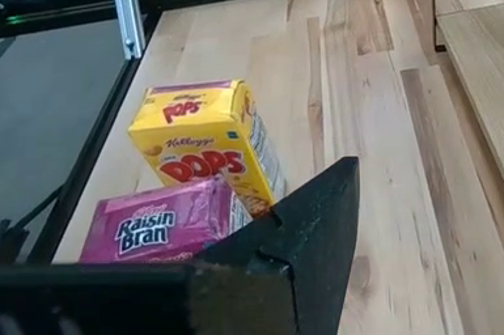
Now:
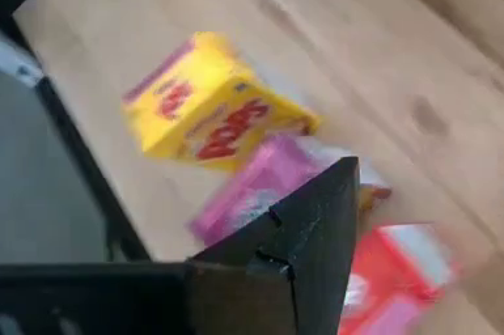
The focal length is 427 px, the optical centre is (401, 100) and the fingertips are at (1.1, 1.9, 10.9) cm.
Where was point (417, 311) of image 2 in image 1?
out of view
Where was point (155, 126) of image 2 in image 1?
[153, 118]
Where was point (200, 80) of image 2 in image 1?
[210, 108]
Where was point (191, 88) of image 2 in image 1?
[199, 109]
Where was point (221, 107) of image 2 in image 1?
[208, 140]
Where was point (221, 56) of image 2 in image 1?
[238, 104]
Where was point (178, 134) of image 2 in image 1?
[163, 136]
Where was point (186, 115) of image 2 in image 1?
[178, 125]
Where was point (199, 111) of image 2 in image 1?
[189, 129]
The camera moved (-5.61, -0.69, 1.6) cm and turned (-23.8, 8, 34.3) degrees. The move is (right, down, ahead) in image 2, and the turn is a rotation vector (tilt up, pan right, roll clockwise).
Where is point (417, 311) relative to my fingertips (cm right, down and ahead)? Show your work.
Match in image 1: out of view, so can't triangulate
Depth by eye ≈ 18.2 cm
Right of the camera = (x - centre x) × depth / focal length = (417 - 401) × 18.2 / 427 = 0.7 cm
Down from the camera = (y - centre y) × depth / focal length = (311 - 100) × 18.2 / 427 = 9.0 cm
Offset = (right, down, depth) - fingertips = (0.7, 9.0, 18.2) - (1.1, 1.9, 10.9) = (-0.4, 7.1, 7.3) cm
If I closed now, would that point be between the fingertips? no
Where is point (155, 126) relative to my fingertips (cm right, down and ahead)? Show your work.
Match in image 1: (153, 118)
Lens distortion: small
Without the rotation = (153, 118) rotated by (23.8, -8, -34.3) degrees = (76, 112)
Parallax in x = 76 - 155 = -79 px
Pixels from centre = 76 - 401 = -325 px
Depth = (focal length × move right - pixels from centre × move ahead) / parallax = (427 × (-5.61) - (-325) × 1.6) / (-79) = (-2395.47 - (-520)) / (-79) = -1875.47 / (-79) = 23.7 cm
Right of the camera ≈ -13.8 cm
Down from the camera ≈ 1.4 cm
Offset = (right, down, depth) - fingertips = (-13.8, 1.4, 23.7) - (1.1, 1.9, 10.9) = (-14.9, -0.5, 12.8) cm
If I closed now, would that point be between the fingertips? no
